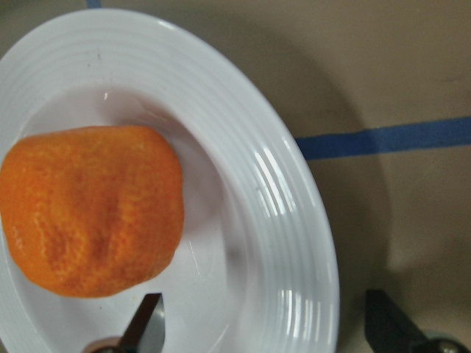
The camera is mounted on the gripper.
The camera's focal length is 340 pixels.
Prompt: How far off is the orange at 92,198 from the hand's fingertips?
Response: roughly 0.090 metres

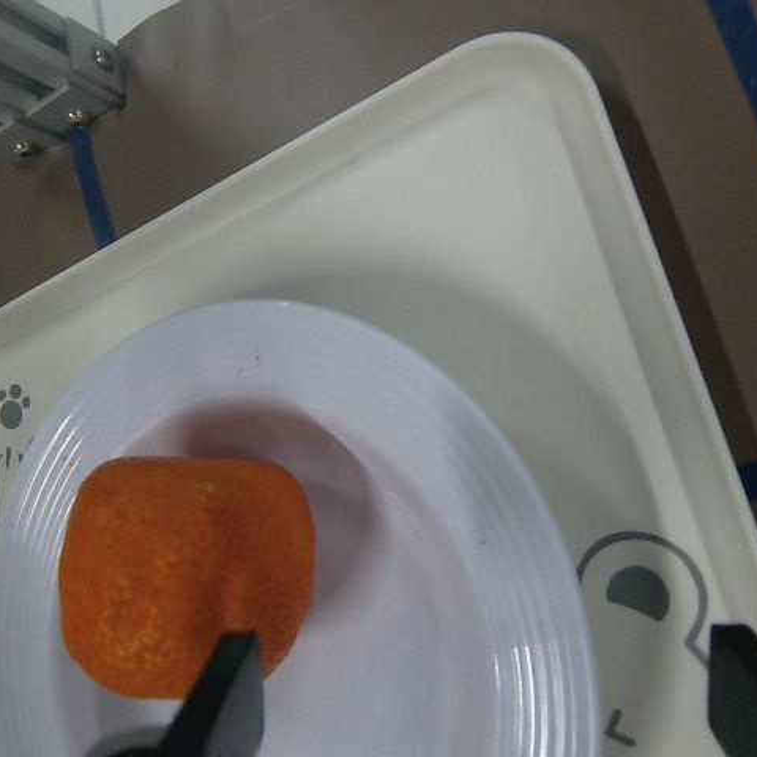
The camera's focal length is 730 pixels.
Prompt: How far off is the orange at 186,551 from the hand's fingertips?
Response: roughly 0.080 metres

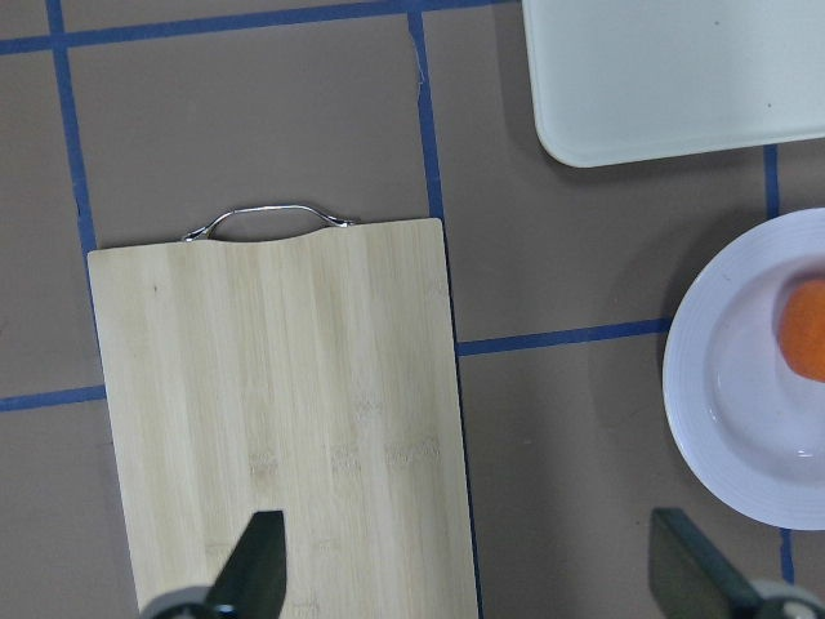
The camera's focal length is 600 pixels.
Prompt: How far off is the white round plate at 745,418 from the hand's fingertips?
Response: roughly 0.351 metres

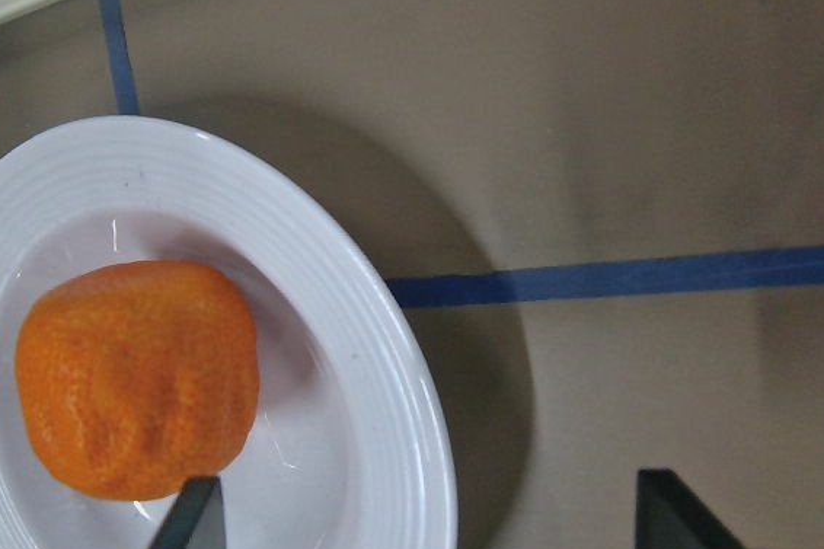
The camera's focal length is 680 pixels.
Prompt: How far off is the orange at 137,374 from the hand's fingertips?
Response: roughly 0.084 metres

